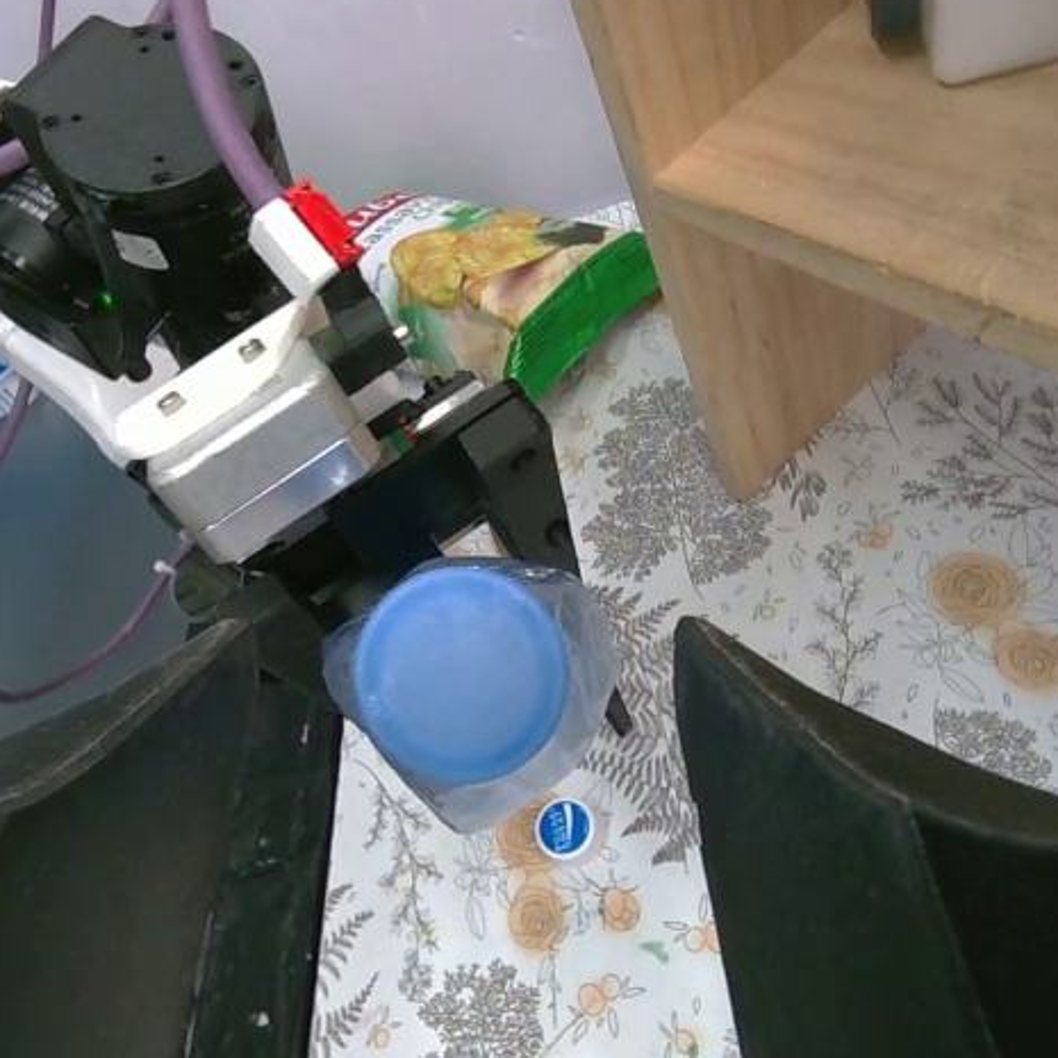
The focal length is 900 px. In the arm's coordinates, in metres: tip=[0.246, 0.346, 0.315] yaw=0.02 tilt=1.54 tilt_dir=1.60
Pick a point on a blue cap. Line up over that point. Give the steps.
Blue cap: pixel (465, 670)
Where the gripper would land: (463, 639)
Gap right in the picture ≈ 0.006 m
Gap up in the picture ≈ -0.014 m
Picture right, in the arm's axes = (cos(yaw), sin(yaw)) = (cos(0.02), sin(0.02)) = (1.000, 0.020)
Picture up, in the arm's axes = (-sin(yaw), cos(yaw)) = (-0.020, 1.000)
Move = gap right × picture right + gap up × picture up = 0.006 × (1.000, 0.020) + (-0.014) × (-0.020, 1.000) = (0.006, -0.014) m
Goal = tip + move = (0.246, 0.346) + (0.006, -0.014) = (0.252, 0.332) m
Distance to move = √(0.006² + (-0.014)²) = 0.015 m
Lined up before the move (within 0.02 m)? 0.015 < 0.02, so yes
